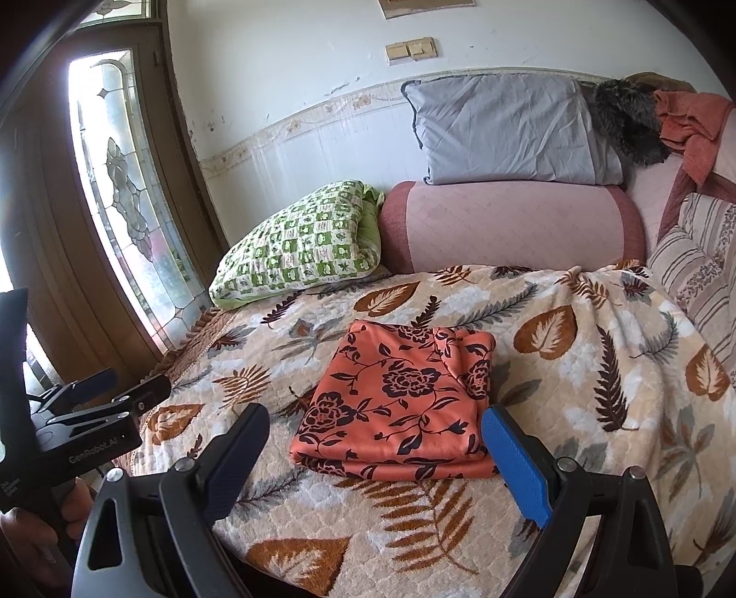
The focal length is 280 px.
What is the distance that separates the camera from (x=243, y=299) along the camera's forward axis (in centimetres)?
74.5

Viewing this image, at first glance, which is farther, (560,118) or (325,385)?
(560,118)

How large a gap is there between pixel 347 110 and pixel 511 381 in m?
0.992

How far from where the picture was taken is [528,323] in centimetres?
46.4

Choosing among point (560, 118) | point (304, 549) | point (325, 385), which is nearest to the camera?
point (304, 549)

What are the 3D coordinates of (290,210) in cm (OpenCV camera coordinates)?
(-24.9, -34.1, 77.4)

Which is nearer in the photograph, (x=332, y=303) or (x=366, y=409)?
(x=366, y=409)

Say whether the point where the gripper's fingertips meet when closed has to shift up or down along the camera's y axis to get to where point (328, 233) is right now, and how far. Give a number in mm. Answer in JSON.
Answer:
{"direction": "up", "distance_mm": 262}

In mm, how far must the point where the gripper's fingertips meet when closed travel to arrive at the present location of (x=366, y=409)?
212

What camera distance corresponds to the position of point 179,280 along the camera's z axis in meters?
0.996

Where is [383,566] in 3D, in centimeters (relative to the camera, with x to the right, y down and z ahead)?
(1.1, 24.8, 21.1)

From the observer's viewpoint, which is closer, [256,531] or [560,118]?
[256,531]

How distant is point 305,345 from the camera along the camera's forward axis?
22.15 inches

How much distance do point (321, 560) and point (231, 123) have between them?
147.3cm

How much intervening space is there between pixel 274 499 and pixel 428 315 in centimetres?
42.7

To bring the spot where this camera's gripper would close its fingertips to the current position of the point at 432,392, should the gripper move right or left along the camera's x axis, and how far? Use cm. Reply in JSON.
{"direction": "right", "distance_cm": 7.0}

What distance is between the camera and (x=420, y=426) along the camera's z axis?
0.910 feet

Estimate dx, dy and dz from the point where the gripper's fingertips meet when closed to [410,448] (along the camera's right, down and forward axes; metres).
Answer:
(0.036, 0.085, 0.127)

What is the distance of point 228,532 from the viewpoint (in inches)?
10.20

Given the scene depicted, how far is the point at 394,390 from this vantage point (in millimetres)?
357

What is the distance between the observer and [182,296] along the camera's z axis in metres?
1.017

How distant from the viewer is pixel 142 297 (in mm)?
830

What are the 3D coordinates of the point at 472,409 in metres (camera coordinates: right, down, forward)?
(0.103, 0.088, 0.270)

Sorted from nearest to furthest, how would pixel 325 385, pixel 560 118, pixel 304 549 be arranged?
pixel 304 549 → pixel 325 385 → pixel 560 118

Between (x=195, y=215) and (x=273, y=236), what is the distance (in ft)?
2.198

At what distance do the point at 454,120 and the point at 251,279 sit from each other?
73.2cm

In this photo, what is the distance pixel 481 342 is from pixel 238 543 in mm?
438
